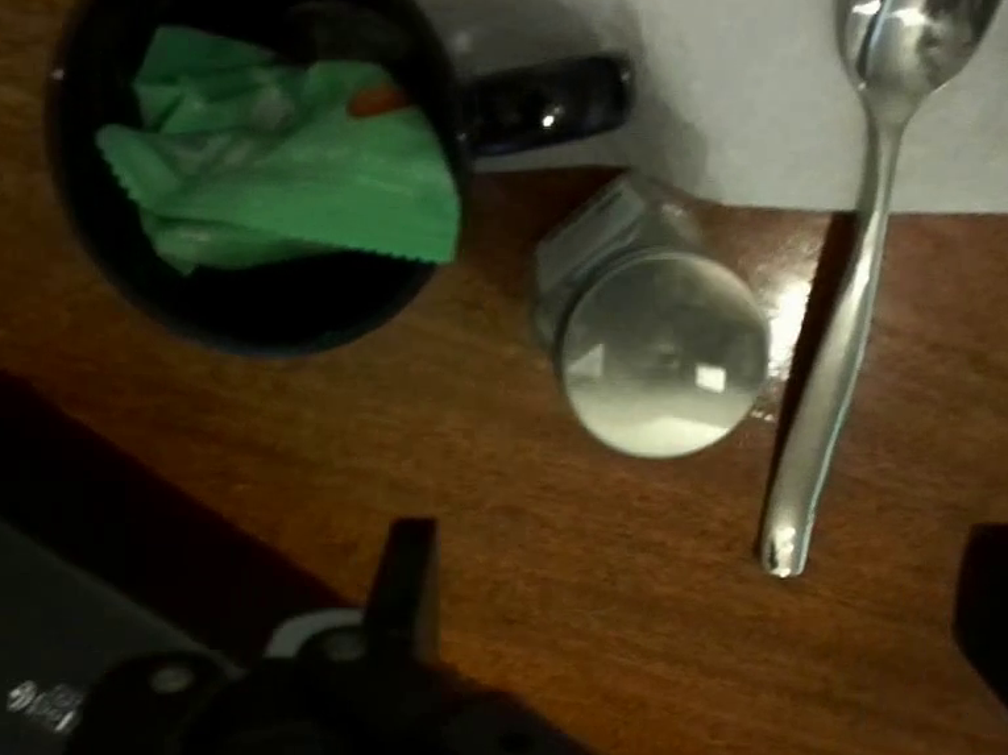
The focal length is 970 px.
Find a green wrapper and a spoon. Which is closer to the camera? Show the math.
Green wrapper: pixel (294, 185), depth ≈ 19.1 cm
Spoon: pixel (841, 330), depth ≈ 29.1 cm
Comparison: 19.1 < 29.1
Answer: green wrapper
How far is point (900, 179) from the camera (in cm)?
28.0
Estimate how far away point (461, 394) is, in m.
0.306
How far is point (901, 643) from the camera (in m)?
0.335
